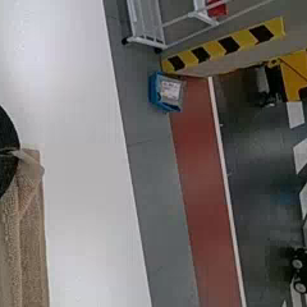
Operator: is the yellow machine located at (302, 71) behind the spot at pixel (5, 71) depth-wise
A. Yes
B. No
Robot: A
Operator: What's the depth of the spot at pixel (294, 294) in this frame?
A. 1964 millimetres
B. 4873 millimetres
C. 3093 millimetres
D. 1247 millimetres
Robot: B
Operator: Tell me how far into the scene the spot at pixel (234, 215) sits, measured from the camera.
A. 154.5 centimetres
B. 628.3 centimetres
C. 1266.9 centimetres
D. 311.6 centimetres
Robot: D
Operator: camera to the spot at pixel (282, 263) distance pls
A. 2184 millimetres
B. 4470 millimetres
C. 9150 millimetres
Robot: B
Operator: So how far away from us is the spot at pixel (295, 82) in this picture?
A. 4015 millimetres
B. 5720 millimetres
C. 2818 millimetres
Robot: A
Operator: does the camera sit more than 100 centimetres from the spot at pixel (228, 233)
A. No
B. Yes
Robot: B
